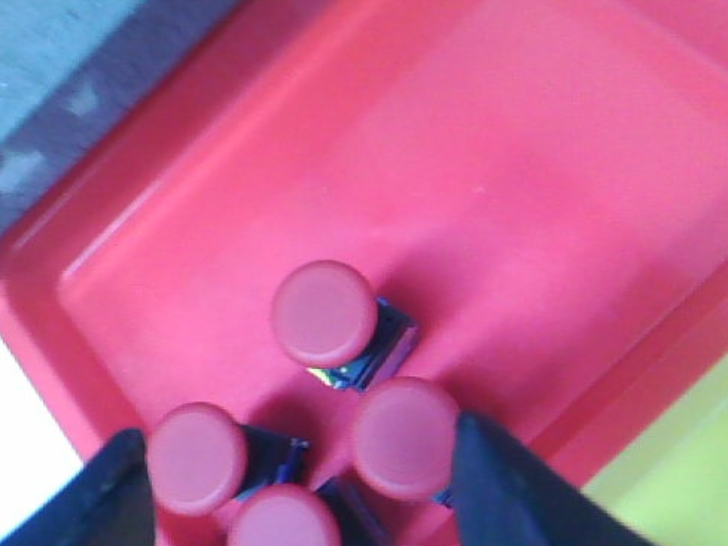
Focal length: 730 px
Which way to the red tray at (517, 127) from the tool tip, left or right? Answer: Right.
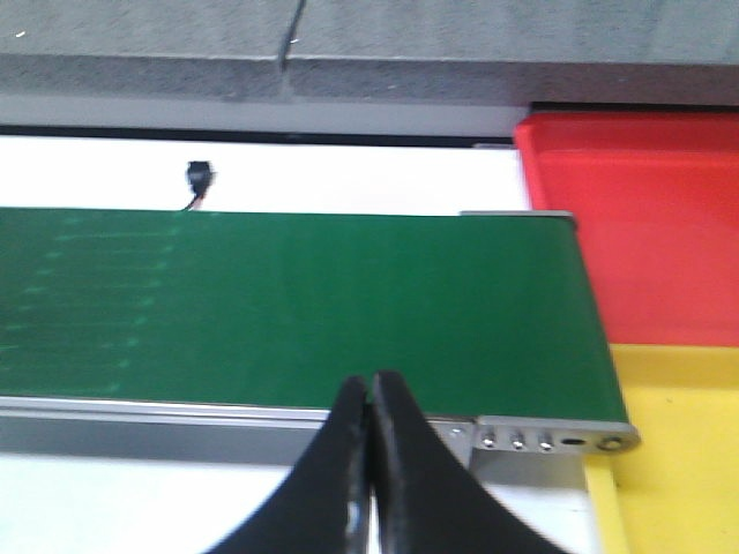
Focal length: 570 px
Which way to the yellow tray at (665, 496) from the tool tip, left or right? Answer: Right.
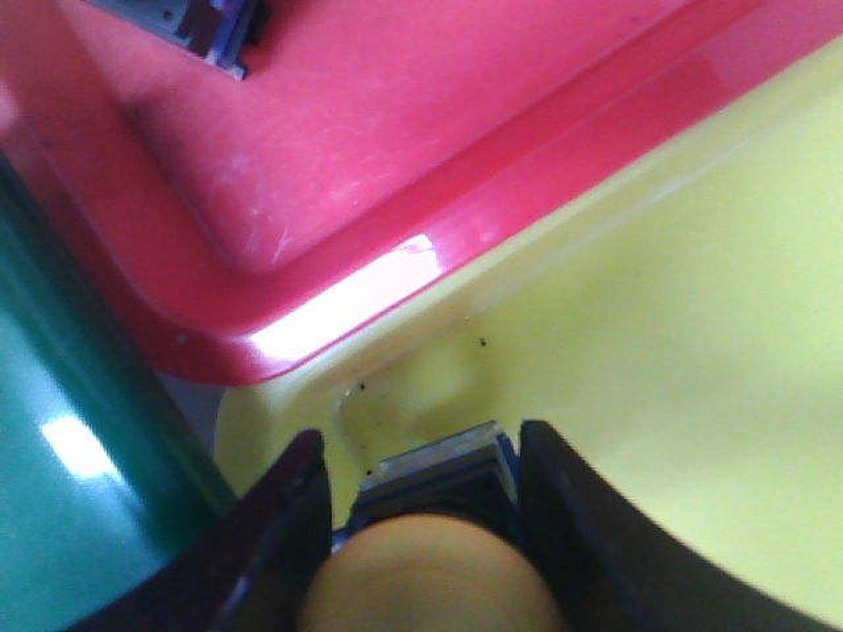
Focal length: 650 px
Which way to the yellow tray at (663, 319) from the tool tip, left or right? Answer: Right.
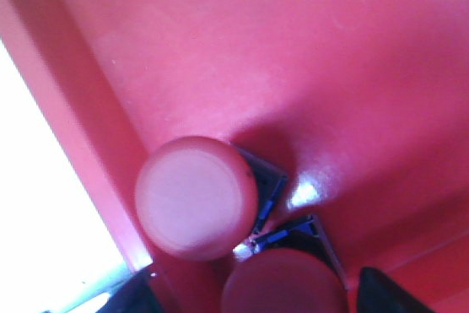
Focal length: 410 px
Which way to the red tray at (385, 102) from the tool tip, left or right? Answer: Right.
